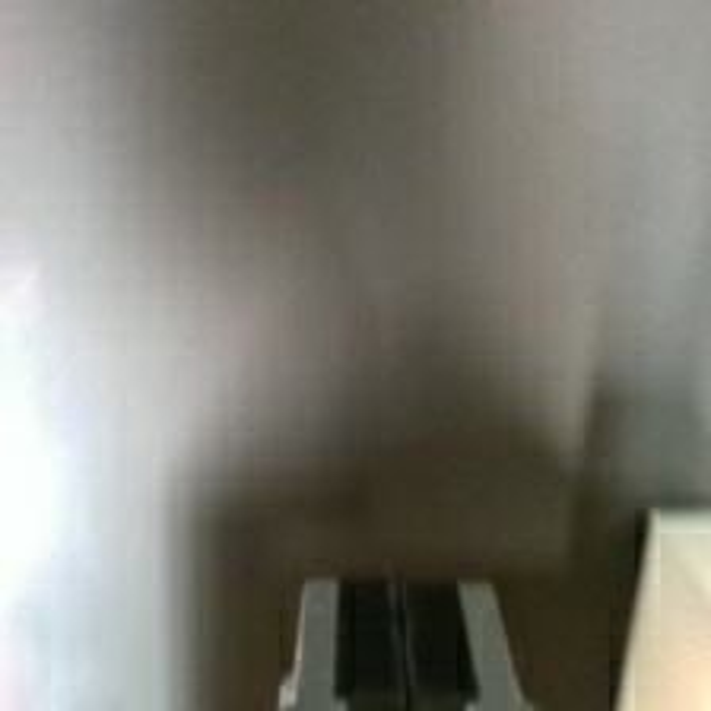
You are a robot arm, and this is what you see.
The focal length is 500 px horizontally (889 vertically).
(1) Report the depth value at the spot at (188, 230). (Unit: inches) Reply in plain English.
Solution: I'd estimate 3.5 inches.
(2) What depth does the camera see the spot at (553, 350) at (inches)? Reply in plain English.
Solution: Somewhere near 3.8 inches.
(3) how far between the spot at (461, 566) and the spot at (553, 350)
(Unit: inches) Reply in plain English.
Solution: It's about 1.3 inches.
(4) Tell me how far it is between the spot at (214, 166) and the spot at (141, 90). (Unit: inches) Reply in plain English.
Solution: Around 0.5 inches, point to point.
